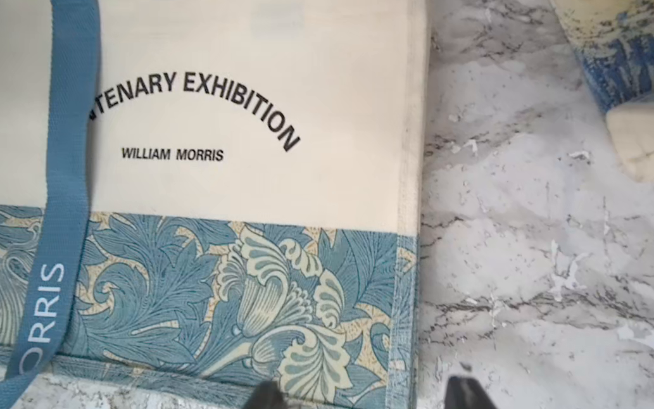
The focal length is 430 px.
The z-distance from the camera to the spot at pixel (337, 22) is 233 mm.
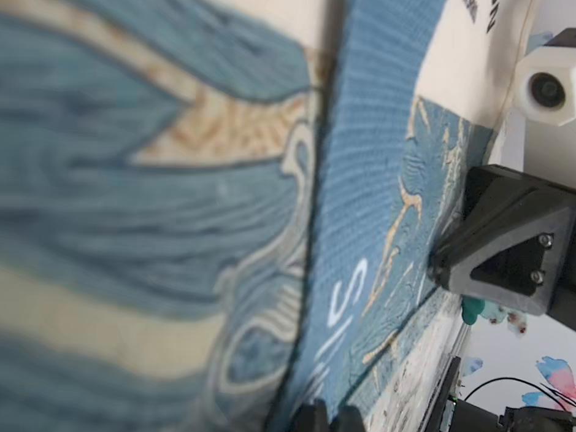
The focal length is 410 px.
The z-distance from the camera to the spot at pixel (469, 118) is 190 mm.
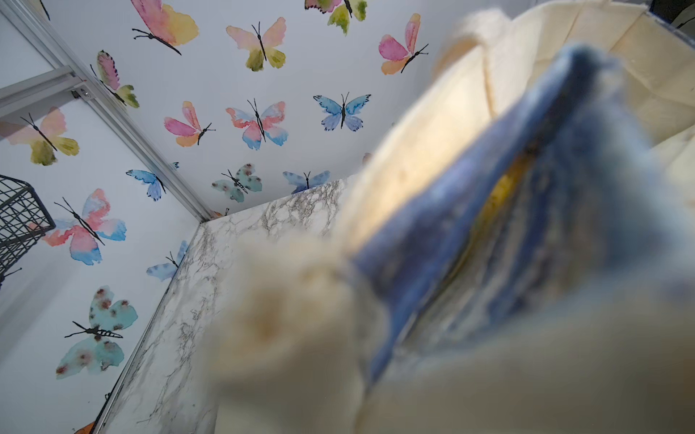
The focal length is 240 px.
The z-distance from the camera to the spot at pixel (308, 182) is 746 mm.
